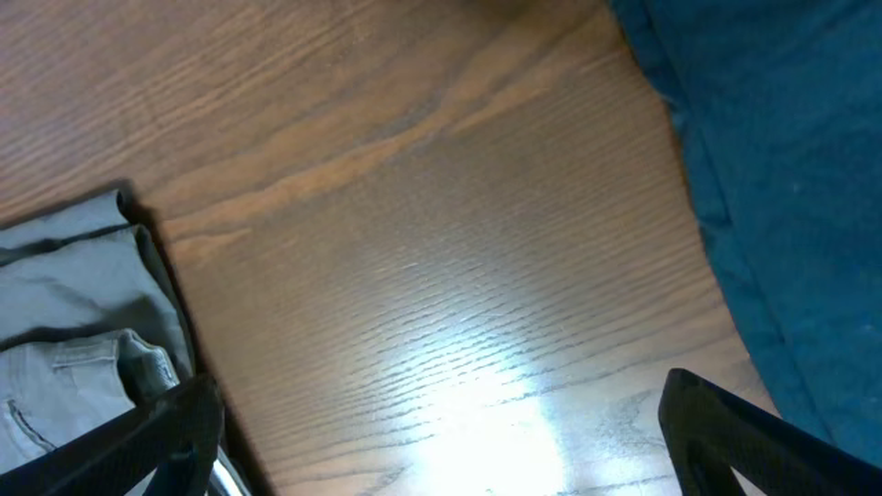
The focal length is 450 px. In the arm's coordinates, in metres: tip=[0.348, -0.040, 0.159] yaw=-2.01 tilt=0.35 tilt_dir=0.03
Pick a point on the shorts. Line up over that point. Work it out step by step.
Shorts: pixel (69, 331)
Spot straight below the gripper: (485, 272)
Error right in the image ≈ -0.295 m
Error up in the image ≈ -0.054 m
Image right, in the arm's axes = (cos(yaw), sin(yaw)) = (cos(-2.01), sin(-2.01)) = (-0.425, -0.905)
Image up, in the arm's axes = (-sin(yaw), cos(yaw)) = (0.905, -0.425)
Move = error right · image right + error up · image up = -0.295 · (-0.425, -0.905) + (-0.054) · (0.905, -0.425) = (0.077, 0.290) m
New position = tip + move = (0.348, -0.040) + (0.077, 0.290) = (0.425, 0.250) m
Distance to move = √(0.077² + 0.290²) = 0.300 m
Lined up before the move (within 0.02 m)? 0.300 ≥ 0.02, so no
